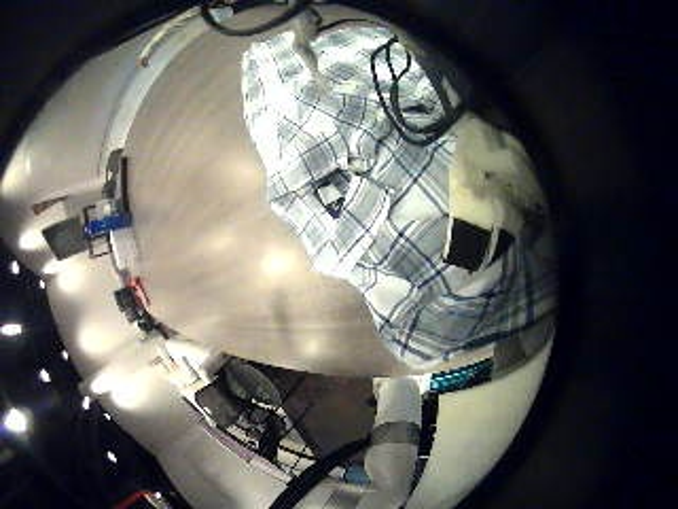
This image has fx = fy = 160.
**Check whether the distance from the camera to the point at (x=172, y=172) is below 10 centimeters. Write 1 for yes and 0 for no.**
0

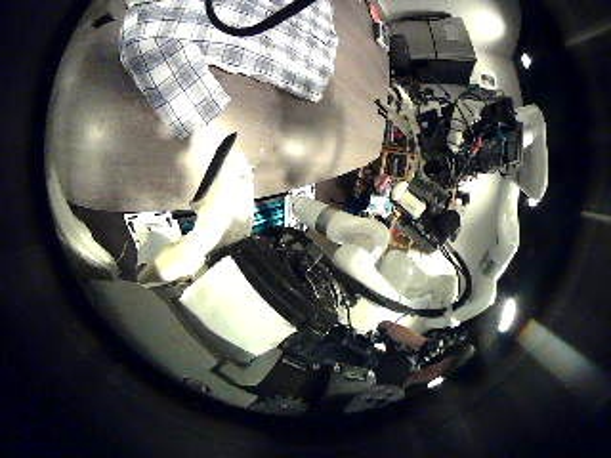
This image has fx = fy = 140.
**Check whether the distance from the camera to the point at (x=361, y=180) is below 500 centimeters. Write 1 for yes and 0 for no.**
1

